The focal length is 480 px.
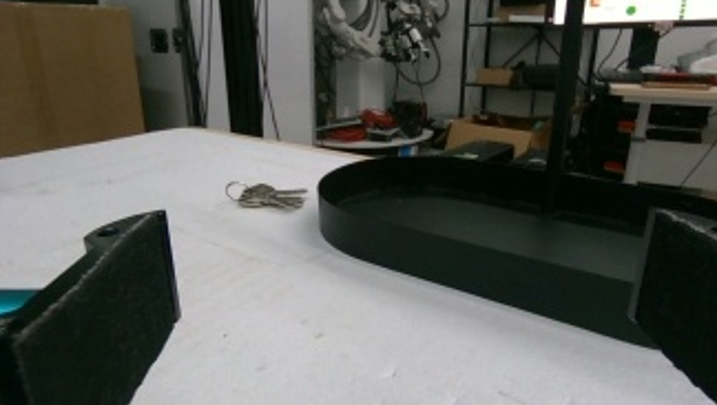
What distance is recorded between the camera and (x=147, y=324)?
82 mm

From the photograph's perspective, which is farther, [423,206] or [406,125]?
[406,125]

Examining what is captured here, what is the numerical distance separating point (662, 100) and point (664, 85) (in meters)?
0.045

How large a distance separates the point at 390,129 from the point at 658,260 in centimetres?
303.2

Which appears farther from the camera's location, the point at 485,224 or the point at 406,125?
the point at 406,125

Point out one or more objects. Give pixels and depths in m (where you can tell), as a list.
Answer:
- tray (503, 237)
- keys (264, 198): 0.405 m

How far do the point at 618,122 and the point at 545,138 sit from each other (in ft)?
1.205

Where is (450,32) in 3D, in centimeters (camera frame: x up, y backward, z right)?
(117.0, -332.5, 63.0)

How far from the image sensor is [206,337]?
22.5cm

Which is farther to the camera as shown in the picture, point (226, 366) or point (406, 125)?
point (406, 125)

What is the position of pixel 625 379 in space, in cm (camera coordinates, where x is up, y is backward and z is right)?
(-7.3, -19.7, 11.0)

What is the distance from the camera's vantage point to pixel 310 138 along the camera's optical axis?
9.365 ft

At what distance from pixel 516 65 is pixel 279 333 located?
3073 mm

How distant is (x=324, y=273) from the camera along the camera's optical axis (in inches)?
11.17

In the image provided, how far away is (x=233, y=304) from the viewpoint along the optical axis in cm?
25.3

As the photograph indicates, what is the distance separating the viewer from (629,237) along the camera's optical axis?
1.074 ft

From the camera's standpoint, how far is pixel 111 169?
19.82 inches

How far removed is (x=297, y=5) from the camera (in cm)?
256.0
